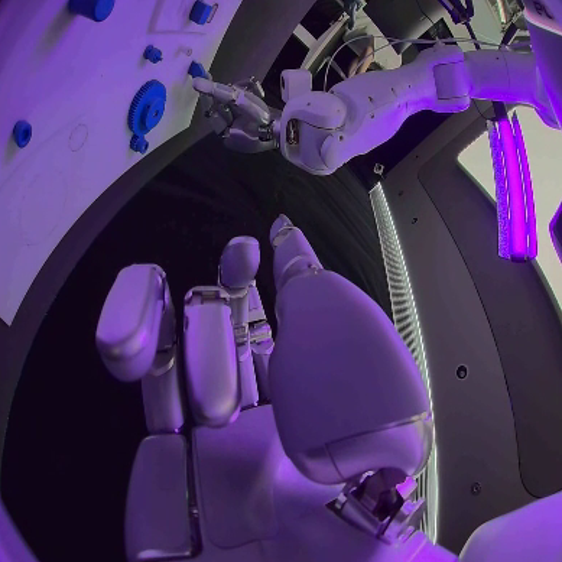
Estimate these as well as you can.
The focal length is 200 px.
Depth to the point at 405,175, please. Give it in m. Tell me briefly.
Close to 2.20 metres.
Not the pixel distance, the real one: how far is the point at 353,191 from the point at 437,402? Give it in m. Tell me briefly.
Best guess: 2.02 metres.
Which one is closer up, the point at 353,191 or the point at 437,296? Tell me briefly.
The point at 437,296, it seems.
Let me know the depth of the point at 437,402. Give it in m. Tell me briefly.
0.99 metres.
From the camera's point of view, is the point at 441,386 or the point at 382,204 farther away? Tell me briefly.
Farther: the point at 382,204
what is distance of the point at 146,101 to the camera
Give it in m. Tell me briefly.
Depth: 0.16 metres.
